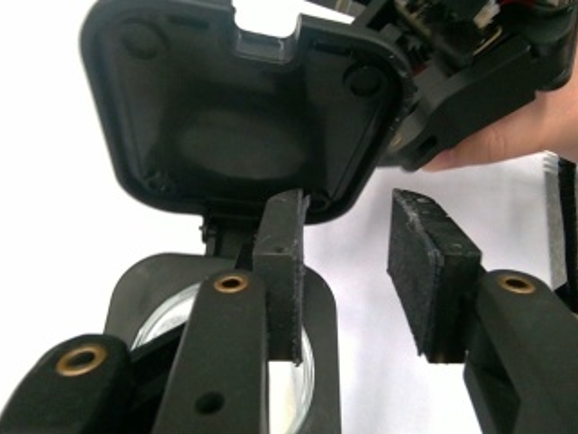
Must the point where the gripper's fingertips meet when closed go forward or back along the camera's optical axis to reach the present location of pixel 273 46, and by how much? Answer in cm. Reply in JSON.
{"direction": "back", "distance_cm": 2.8}

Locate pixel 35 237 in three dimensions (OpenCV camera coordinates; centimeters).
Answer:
(-13.0, 1.1, 20.7)

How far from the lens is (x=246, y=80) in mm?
87

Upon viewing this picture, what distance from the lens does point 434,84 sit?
13.1cm

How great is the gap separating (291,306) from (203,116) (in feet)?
0.167

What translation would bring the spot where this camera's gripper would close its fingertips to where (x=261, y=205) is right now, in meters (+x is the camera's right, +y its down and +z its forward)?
(-0.024, -0.005, 0.006)

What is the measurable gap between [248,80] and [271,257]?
0.040 meters

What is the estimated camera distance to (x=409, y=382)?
0.685ft

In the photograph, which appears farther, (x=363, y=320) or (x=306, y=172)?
(x=363, y=320)

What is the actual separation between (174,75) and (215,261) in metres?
0.060

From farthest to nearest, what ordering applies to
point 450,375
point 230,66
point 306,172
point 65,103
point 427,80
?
1. point 65,103
2. point 450,375
3. point 427,80
4. point 306,172
5. point 230,66

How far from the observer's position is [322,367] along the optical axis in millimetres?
124

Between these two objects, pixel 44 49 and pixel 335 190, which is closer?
pixel 335 190

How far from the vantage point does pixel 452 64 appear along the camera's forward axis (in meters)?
0.129

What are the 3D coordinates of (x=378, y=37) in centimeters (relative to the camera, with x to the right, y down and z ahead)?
(1.8, -3.7, 7.9)

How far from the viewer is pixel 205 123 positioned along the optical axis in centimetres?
9.9

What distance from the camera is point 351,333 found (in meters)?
0.215

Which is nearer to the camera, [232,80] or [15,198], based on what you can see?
[232,80]

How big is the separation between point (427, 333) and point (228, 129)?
0.219ft

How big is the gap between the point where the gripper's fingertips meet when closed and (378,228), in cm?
13.8

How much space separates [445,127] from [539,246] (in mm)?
180

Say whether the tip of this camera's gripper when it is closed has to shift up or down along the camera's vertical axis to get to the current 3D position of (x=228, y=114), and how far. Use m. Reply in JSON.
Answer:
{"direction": "up", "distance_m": 0.027}

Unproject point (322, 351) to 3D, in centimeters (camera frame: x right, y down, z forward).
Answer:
(1.1, 4.4, 12.7)

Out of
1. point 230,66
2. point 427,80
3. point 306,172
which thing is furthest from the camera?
point 427,80

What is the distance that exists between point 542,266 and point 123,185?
0.858ft

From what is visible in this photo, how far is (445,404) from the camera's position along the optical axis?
0.679 feet

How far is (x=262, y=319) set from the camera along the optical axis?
64 mm
